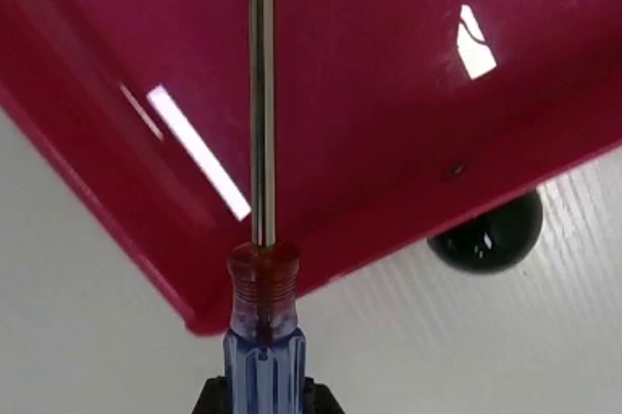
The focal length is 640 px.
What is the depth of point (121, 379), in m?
0.26
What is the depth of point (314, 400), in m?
0.12
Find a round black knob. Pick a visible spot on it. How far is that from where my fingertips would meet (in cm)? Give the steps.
Where the fingertips would meet: pixel (271, 390), depth: about 14.9 cm
Round black knob: pixel (495, 240), depth: about 16.3 cm
Ahead = object depth - fingertip depth = 16.3 - 14.9 = 1.4 cm
Right of the fingertips: about 5.7 cm
Down from the fingertips: about -3.6 cm
Straight-line distance = sqrt(ahead^2 + right^2 + down^2) = sqrt(1.4^2 + 5.7^2 + (-3.6)^2) = 6.9 cm
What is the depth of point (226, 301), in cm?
19.0
